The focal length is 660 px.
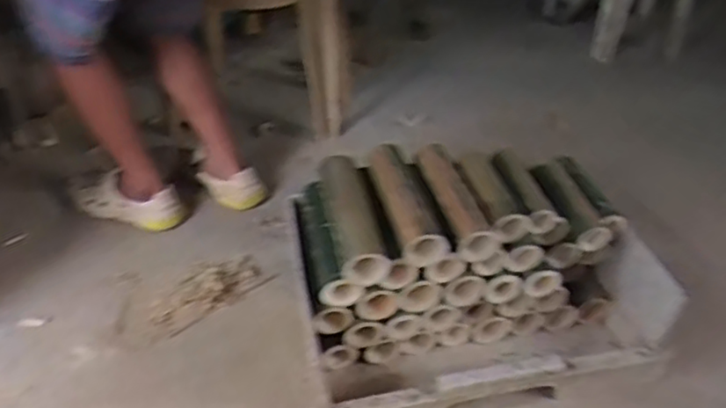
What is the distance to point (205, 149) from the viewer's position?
1.441 m

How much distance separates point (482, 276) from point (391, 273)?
15.1 centimetres

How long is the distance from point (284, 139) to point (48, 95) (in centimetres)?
59.1

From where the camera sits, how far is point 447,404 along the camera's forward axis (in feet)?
3.409

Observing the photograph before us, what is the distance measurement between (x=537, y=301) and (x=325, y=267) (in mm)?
384

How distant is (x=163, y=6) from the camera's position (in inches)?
51.22

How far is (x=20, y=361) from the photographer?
1128 mm

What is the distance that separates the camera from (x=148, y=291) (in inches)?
50.54

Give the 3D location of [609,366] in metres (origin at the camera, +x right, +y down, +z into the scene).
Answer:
(0.399, 0.263, 1.071)

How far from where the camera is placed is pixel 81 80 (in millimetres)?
1255

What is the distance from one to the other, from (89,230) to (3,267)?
0.564 feet

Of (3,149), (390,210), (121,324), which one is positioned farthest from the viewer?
(3,149)

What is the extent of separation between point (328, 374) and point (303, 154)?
0.691 m

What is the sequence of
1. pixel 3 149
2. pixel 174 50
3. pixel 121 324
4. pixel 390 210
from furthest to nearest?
pixel 3 149
pixel 174 50
pixel 121 324
pixel 390 210

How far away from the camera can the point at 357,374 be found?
110.7 centimetres

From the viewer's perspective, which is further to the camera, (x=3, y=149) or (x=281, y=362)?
(x=3, y=149)

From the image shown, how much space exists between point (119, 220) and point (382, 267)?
682 millimetres

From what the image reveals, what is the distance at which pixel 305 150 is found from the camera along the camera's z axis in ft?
5.467

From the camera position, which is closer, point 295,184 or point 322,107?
point 295,184

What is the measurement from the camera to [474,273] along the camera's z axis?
105.8 centimetres

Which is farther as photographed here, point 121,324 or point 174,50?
point 174,50

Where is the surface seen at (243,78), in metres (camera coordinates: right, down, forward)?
(-0.378, -0.395, 2.085)

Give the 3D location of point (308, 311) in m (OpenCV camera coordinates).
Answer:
(-0.082, 0.164, 1.008)
